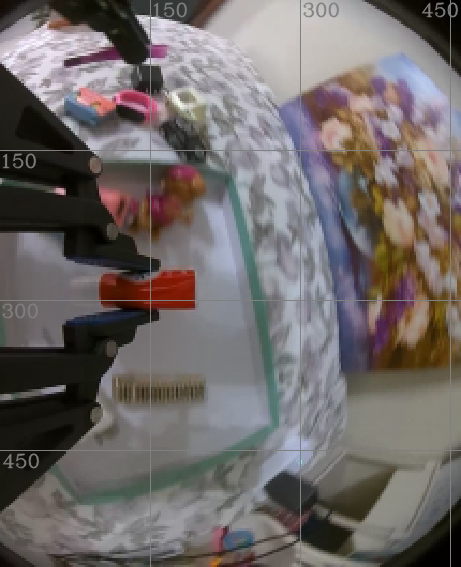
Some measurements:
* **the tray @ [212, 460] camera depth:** 6.7 inches
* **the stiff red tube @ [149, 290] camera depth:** 4.1 inches
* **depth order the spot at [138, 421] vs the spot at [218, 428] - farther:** the spot at [218, 428]
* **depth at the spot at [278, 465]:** 8.5 inches
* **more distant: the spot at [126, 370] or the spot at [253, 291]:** the spot at [253, 291]
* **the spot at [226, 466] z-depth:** 7.8 inches
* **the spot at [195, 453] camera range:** 7.1 inches
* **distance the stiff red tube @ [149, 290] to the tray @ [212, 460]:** 7.4 inches
